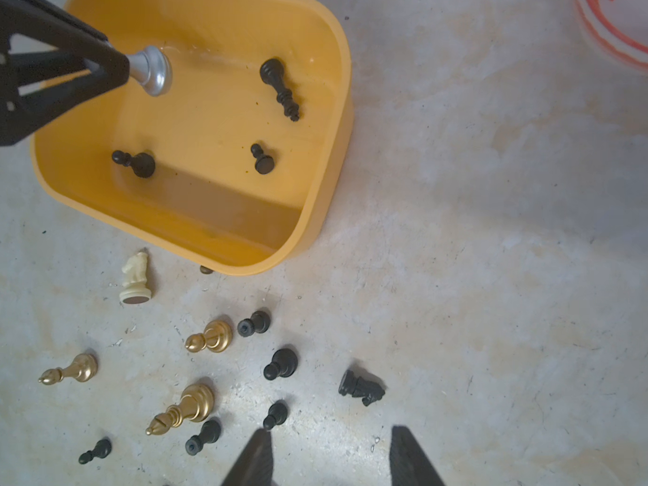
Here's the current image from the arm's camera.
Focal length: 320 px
> For alignment with the storage box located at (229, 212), would you move the gripper left or right?
left
> How far ahead of the fingertips is the storage box, measured along the gripper's pointing direction in centimetres? A rough figure will do. Digits only.
19
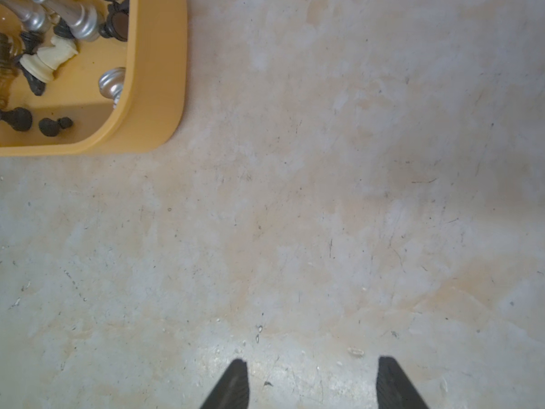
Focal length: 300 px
> For alignment with the box located at (159, 57), would you move the gripper left or right?
left
> How far ahead of the fingertips is the box located at (159, 57), measured along the gripper's pointing direction in centimetres? A rough figure will do. Digits only.
16
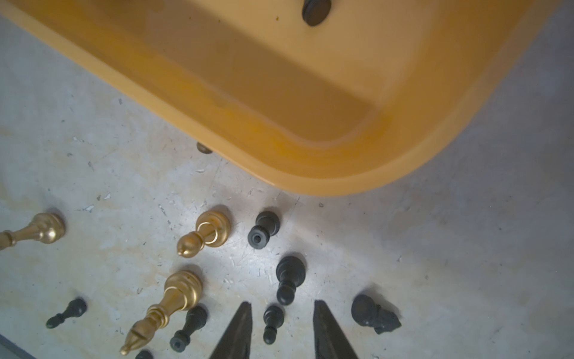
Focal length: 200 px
> For alignment with the black knight located at (374, 313), would you move the gripper left or right?
right
> How far ahead of the fingertips is the black knight located at (374, 313), measured along the gripper's pointing direction in centimetres? A rough figure will do. Digits only.
2
